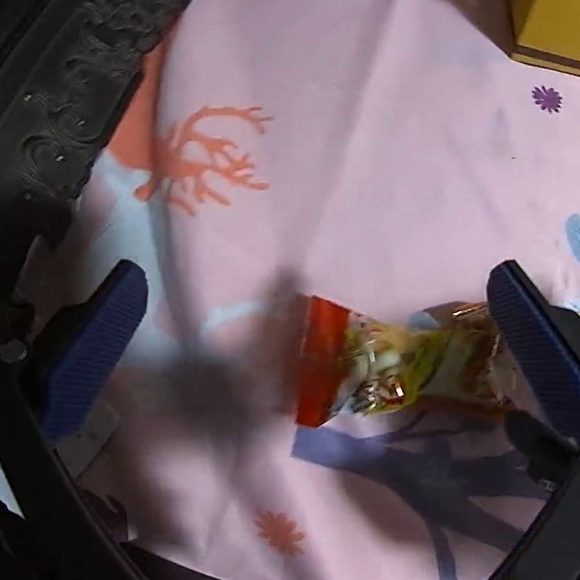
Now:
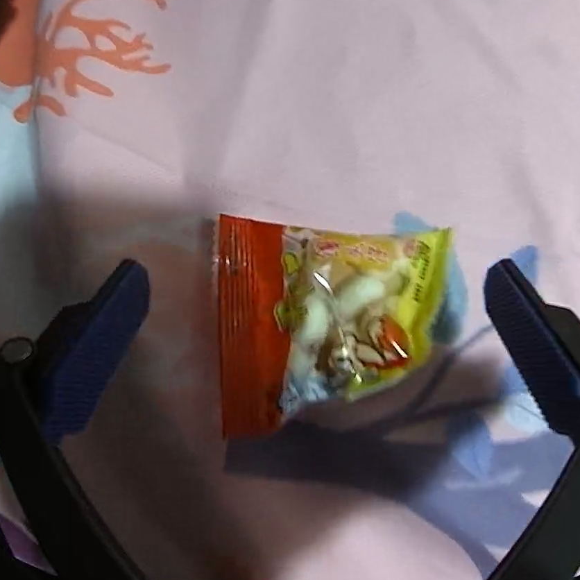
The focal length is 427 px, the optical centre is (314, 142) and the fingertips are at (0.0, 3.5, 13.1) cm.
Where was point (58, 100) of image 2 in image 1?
[190, 204]
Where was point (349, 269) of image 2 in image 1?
[384, 344]
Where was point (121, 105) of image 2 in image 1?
[235, 213]
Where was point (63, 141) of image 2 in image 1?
[193, 236]
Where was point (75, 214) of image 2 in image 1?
[202, 291]
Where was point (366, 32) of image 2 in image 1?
[410, 182]
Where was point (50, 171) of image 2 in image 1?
[182, 258]
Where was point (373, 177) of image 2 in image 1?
[402, 288]
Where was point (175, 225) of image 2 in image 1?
[271, 303]
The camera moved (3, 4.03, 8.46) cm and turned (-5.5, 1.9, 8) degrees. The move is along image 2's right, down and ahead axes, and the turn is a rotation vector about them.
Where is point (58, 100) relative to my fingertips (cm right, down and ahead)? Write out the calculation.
Same point in image 1: (190, 204)
Lens distortion: too large to triangulate
Depth ≈ 15.4 cm
Right of the camera ≈ -10.7 cm
Down from the camera ≈ -1.7 cm
Offset = (right, down, depth) - fingertips = (-10.7, -1.7, 15.4) - (0.0, 3.5, 13.1) = (-10.7, -5.2, 2.3) cm
Between the fingers? no
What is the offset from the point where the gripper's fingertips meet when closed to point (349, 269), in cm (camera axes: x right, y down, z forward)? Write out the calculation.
Same point in image 1: (384, 344)
Lens distortion: too large to triangulate
Depth ≈ 11.5 cm
Right of the camera = (x - centre x) · depth / focal length = (349 - 314) · 11.5 / 427 = 0.9 cm
Down from the camera = (y - centre y) · depth / focal length = (269 - 142) · 11.5 / 427 = 3.4 cm
Offset = (right, down, depth) - fingertips = (0.9, 3.4, 11.5) - (0.0, 3.5, 13.1) = (0.9, -0.1, -1.6) cm
Between the fingers? yes
